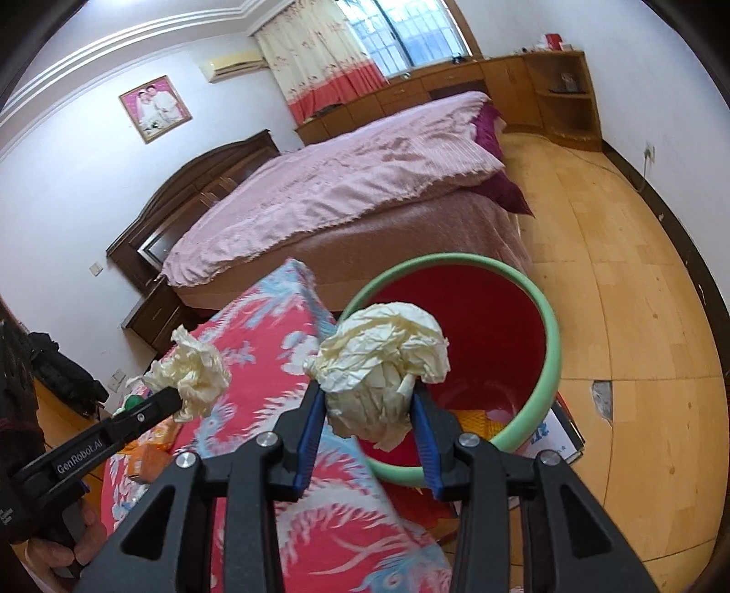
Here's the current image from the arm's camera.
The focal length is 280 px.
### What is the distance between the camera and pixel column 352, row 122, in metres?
Along the camera's viewing axis, pixel column 352, row 122 is 2.564 metres out.

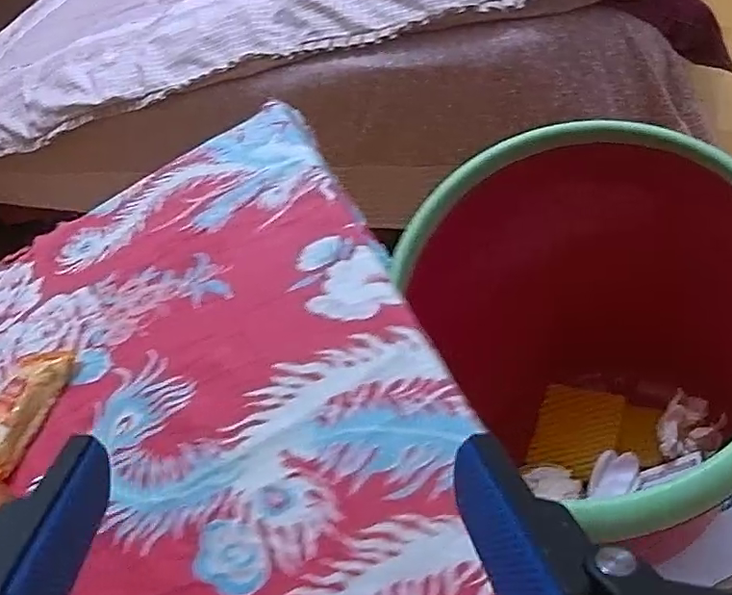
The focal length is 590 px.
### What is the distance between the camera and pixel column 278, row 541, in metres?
Along the camera's viewing axis, pixel column 278, row 541 is 0.218 metres out.

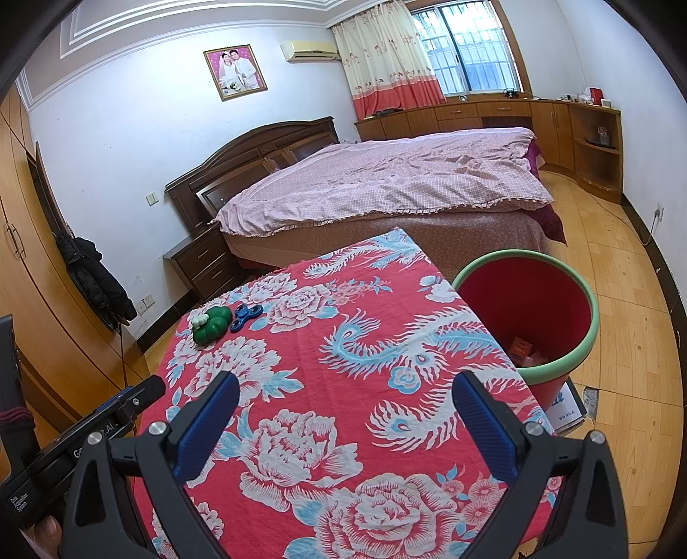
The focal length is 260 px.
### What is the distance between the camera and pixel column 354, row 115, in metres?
Along the camera's viewing axis, pixel column 354, row 115 is 2.988 metres out.

